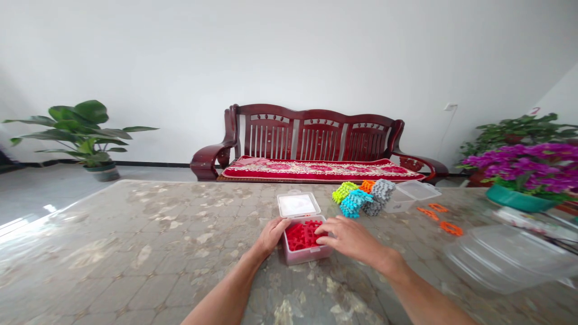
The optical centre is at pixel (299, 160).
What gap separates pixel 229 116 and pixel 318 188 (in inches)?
43.58

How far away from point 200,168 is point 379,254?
0.97 meters

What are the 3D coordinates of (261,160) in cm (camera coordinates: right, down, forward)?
(-35.4, -0.5, 132.3)

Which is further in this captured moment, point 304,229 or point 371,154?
point 371,154

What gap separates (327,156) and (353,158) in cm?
29.3

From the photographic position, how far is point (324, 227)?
31.5 centimetres

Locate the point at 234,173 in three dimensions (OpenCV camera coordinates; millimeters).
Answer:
(-445, 116, 958)

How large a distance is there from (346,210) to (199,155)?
0.91m

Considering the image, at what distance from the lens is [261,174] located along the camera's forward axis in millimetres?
979

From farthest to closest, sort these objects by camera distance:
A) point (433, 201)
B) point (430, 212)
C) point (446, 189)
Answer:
point (446, 189) > point (433, 201) > point (430, 212)

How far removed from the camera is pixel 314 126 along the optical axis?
4.545 feet

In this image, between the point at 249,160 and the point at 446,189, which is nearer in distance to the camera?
the point at 446,189

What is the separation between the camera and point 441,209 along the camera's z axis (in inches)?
23.85

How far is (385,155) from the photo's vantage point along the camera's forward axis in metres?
1.59

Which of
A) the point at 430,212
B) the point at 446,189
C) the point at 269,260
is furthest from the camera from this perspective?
the point at 446,189

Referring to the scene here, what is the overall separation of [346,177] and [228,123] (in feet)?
3.80

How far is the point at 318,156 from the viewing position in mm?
1478

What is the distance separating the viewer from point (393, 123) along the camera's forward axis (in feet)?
4.87

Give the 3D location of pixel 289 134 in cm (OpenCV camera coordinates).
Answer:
(-10.4, -34.3, 138.6)

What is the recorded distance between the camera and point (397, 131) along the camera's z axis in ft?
4.85

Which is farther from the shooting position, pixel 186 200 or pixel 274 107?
pixel 274 107

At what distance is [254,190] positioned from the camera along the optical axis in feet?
2.02

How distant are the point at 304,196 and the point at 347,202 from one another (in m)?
0.16
